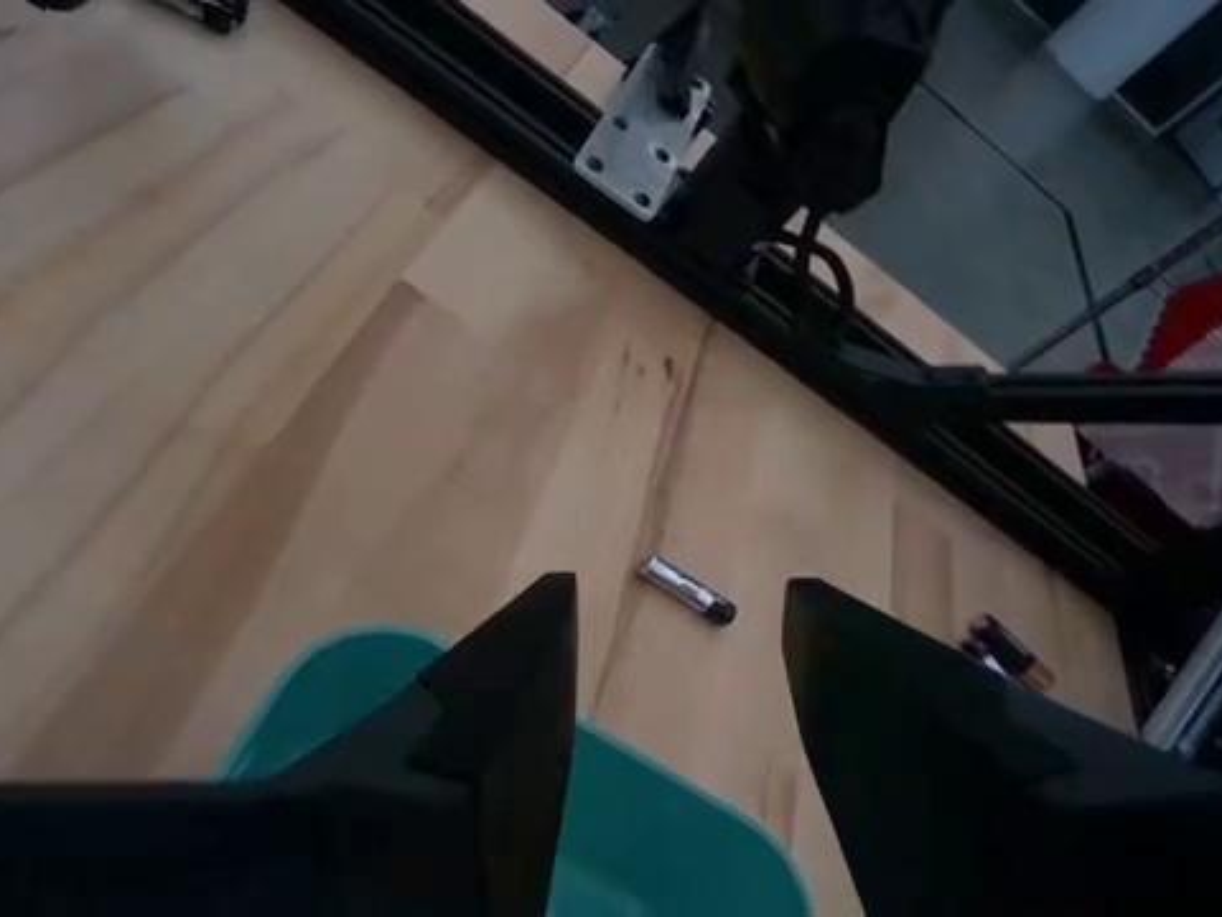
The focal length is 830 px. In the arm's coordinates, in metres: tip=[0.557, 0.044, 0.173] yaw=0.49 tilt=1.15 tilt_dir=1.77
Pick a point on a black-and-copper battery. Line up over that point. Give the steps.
Black-and-copper battery: at (688, 589)
Going straight down, the gripper lands at: (309, 886)
Gap right in the image ≈ 0.120 m
Gap up in the image ≈ 0.122 m
Image right, in the arm's axes = (cos(yaw), sin(yaw)) = (cos(0.49), sin(0.49)) = (0.882, 0.471)
Image up, in the arm's axes = (-sin(yaw), cos(yaw)) = (-0.471, 0.882)
Move = gap right · image right + gap up · image up = 0.120 · (0.882, 0.471) + 0.122 · (-0.471, 0.882) = (0.048, 0.164) m
Target = tip + move = (0.557, 0.044) + (0.048, 0.164) = (0.605, 0.208) m
Distance to move = √(0.048² + 0.164²) = 0.171 m
Already lined up (within 0.02 m)? 0.171 ≥ 0.02, so no
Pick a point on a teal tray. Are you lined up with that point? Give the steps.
Teal tray: at (660, 854)
Going straight down, the gripper lands at: (309, 886)
Gap right in the image ≈ 0.093 m
Gap up in the image ≈ 0.014 m
Image right, in the arm's axes = (cos(yaw), sin(yaw)) = (cos(0.49), sin(0.49)) = (0.882, 0.471)
Image up, in the arm's axes = (-sin(yaw), cos(yaw)) = (-0.471, 0.882)
Move = gap right · image right + gap up · image up = 0.093 · (0.882, 0.471) + 0.014 · (-0.471, 0.882) = (0.075, 0.056) m
Target = tip + move = (0.557, 0.044) + (0.075, 0.056) = (0.632, 0.100) m
Distance to move = √(0.075² + 0.056²) = 0.094 m
Lined up (within 0.02 m)? 0.094 ≥ 0.02, so no
